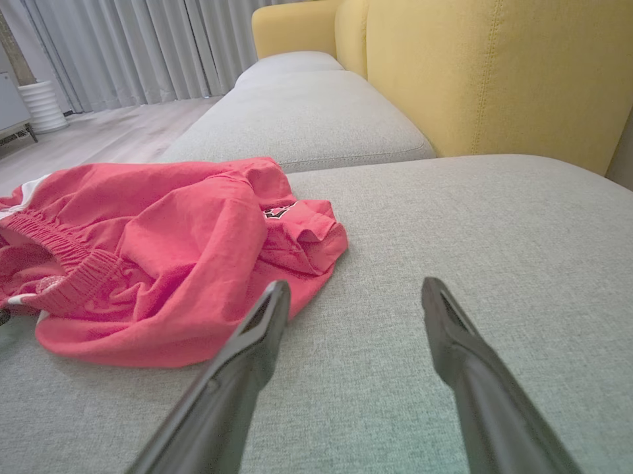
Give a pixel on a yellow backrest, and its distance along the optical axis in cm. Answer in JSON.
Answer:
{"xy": [488, 73], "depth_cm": 50.2}

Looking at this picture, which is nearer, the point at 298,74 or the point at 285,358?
the point at 285,358

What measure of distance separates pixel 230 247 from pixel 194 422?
0.389 feet

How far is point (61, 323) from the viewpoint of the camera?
0.663 feet

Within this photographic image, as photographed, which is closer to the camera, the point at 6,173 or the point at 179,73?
the point at 6,173

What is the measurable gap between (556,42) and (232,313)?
23.25 inches

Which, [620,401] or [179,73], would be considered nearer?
[620,401]

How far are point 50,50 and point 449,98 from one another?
400.2 cm

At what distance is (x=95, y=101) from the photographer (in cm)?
343.8

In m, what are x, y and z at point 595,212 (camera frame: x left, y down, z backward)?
(-0.266, -0.025, -0.284)

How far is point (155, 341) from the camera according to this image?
0.168 m

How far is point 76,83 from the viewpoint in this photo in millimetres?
3359

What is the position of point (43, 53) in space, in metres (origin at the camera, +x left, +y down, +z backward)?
(2.473, -1.667, -3.216)

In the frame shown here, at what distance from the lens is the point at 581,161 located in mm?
553

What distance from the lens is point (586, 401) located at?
0.146 metres

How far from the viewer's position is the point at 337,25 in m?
2.273

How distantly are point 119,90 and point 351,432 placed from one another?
13.304 feet

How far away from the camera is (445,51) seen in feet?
1.963
